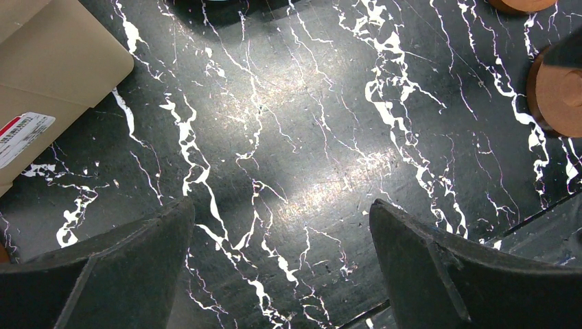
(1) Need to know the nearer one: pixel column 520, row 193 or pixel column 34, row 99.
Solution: pixel column 34, row 99
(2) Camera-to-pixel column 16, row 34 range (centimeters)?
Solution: about 13.8 centimetres
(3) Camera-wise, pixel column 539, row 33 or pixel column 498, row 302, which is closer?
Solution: pixel column 498, row 302
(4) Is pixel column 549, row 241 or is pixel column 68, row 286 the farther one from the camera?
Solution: pixel column 549, row 241
